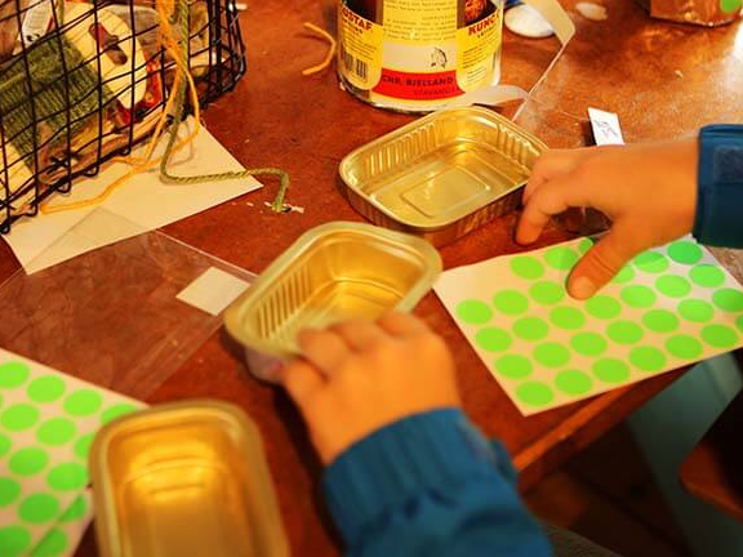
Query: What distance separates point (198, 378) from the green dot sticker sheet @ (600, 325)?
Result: Approx. 0.176 m.
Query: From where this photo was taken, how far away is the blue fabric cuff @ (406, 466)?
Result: Approx. 0.680 m.
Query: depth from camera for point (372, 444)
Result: Approx. 0.685 m.
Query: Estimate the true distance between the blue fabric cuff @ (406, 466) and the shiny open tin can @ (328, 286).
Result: Approx. 0.131 m.
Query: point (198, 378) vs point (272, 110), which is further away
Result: Point (272, 110).
